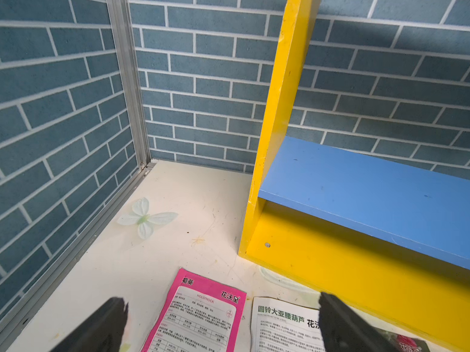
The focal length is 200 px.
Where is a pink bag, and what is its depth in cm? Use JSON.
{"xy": [201, 316], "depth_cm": 28.1}
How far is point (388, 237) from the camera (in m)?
0.229
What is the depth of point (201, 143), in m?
0.595
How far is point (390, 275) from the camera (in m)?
0.343
